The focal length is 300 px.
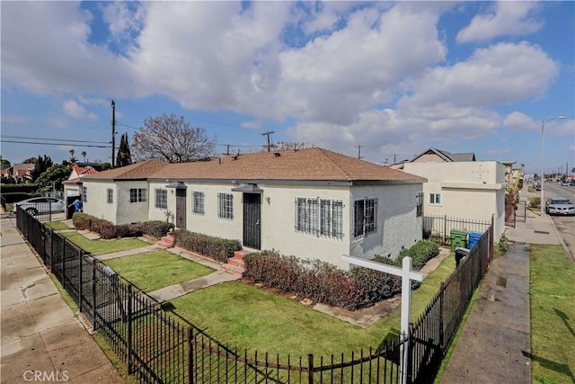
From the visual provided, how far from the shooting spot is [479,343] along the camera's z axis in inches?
242

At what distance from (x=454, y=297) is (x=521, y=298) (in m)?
3.70

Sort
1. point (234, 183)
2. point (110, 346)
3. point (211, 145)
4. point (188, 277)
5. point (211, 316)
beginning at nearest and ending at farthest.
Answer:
1. point (110, 346)
2. point (211, 316)
3. point (188, 277)
4. point (234, 183)
5. point (211, 145)

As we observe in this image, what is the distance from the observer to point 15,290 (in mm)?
8891

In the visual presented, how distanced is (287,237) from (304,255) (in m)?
0.90

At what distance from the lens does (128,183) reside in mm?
17766

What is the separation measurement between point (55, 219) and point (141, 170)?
1091cm

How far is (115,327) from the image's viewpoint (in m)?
6.54

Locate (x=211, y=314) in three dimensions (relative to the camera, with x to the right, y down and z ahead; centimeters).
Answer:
(-190, 306, 739)

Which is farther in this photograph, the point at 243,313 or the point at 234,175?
the point at 234,175

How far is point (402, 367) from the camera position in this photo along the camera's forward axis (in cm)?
432

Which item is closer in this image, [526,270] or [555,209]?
[526,270]

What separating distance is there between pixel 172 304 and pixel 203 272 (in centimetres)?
265

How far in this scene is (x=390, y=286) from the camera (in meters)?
8.65

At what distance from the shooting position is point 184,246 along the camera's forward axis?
13680mm

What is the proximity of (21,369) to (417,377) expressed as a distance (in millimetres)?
6922

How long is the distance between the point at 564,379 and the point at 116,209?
19.3 metres

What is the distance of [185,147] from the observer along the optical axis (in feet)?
124

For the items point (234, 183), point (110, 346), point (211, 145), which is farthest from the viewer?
point (211, 145)

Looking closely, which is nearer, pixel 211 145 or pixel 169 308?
pixel 169 308

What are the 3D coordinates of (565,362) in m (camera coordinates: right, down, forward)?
(5.21, 3.20, 5.53)

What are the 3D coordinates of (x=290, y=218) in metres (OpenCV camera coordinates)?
(0.11, 0.88, 9.99)

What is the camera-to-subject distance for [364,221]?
9266mm
